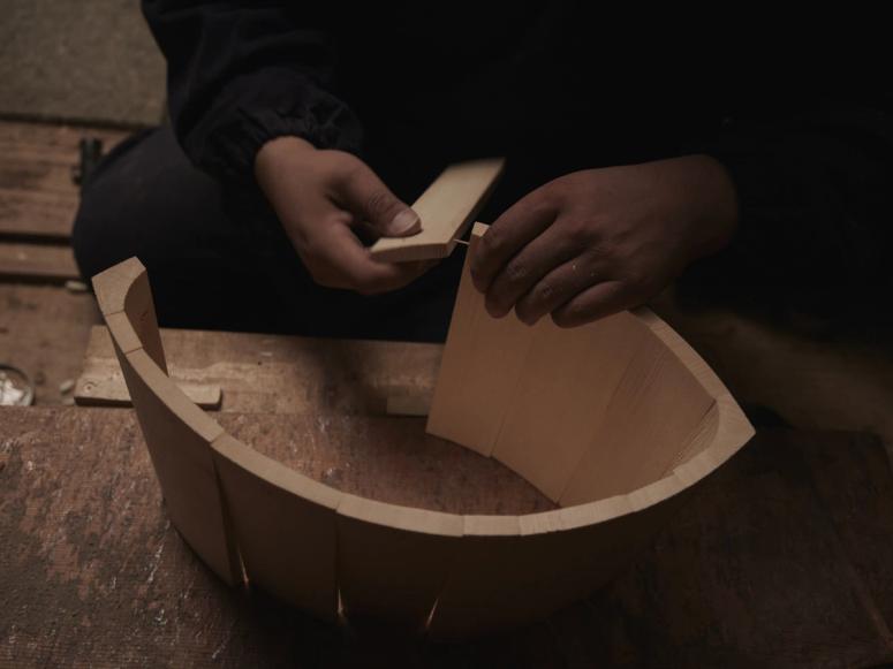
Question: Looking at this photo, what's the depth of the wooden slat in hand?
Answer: about 0.579m

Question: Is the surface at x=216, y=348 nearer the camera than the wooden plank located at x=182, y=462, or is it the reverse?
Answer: the wooden plank located at x=182, y=462

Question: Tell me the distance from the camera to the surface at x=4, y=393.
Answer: about 0.786m

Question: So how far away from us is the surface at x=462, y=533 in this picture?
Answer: about 0.438m

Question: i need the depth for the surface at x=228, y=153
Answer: about 0.633m

